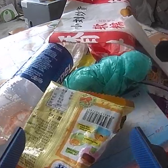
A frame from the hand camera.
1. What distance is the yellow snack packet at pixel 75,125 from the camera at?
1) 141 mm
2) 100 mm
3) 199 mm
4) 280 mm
1
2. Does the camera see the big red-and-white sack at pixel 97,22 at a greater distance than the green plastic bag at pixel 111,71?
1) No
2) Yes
2
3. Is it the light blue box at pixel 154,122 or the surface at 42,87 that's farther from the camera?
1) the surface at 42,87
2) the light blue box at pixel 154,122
1
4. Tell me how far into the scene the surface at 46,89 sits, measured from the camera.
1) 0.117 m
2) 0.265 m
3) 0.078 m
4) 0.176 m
4
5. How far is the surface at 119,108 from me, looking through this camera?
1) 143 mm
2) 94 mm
1
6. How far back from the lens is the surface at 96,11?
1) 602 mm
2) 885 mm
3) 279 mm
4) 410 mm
3
